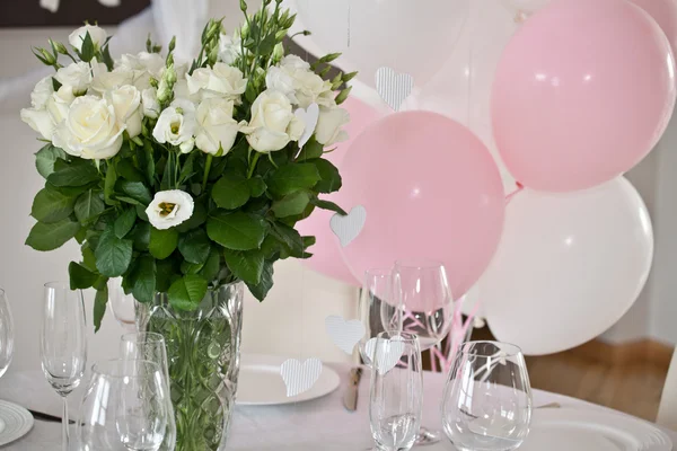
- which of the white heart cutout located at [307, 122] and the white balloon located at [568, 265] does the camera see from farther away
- the white balloon
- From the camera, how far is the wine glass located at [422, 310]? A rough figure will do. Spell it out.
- five feet
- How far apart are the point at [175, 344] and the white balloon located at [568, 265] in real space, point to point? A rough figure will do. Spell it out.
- three feet
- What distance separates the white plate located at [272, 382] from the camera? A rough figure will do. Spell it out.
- five feet
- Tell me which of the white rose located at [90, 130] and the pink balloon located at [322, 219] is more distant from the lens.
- the pink balloon
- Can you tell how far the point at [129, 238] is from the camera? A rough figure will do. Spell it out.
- four feet
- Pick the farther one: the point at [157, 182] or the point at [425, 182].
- the point at [425, 182]
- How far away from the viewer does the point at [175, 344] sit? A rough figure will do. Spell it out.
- four feet
